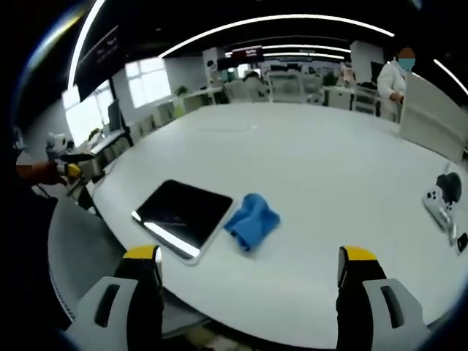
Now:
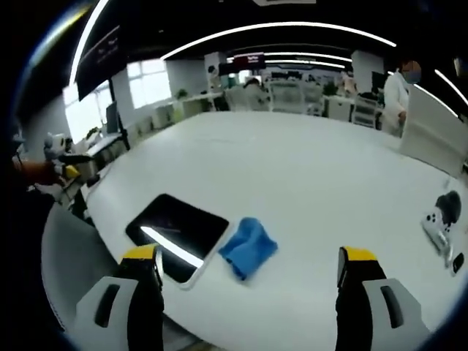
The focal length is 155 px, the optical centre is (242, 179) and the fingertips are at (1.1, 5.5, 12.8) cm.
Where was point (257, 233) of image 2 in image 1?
[260, 207]
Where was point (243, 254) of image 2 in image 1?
[247, 227]
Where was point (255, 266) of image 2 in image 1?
[259, 238]
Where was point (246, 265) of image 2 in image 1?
[250, 237]
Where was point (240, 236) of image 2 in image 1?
[244, 211]
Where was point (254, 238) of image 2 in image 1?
[257, 211]
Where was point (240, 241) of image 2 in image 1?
[244, 215]
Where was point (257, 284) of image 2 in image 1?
[262, 257]
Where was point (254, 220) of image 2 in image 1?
[257, 195]
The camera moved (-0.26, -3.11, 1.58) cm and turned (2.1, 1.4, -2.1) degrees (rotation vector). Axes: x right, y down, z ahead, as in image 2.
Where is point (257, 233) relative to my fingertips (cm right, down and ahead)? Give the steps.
Match in image 1: (260, 207)
Lens distortion: too large to triangulate
Depth ~ 25.1 cm
Right of the camera ~ 2.5 cm
Down from the camera ~ 9.3 cm
Offset = (right, down, depth) - fingertips = (2.5, 9.3, 25.1) - (1.1, 5.5, 12.8) = (1.4, 3.8, 12.3) cm
If I closed now, would that point be between the fingertips? no
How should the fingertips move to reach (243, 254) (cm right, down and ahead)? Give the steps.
Match in image 1: (247, 227)
Lens distortion: too large to triangulate
Depth ~ 21.6 cm
Right of the camera ~ 0.1 cm
Down from the camera ~ 11.5 cm
Offset = (right, down, depth) - fingertips = (0.1, 11.5, 21.6) - (1.1, 5.5, 12.8) = (-1.0, 6.0, 8.8) cm
If I closed now, would that point be between the fingertips? no
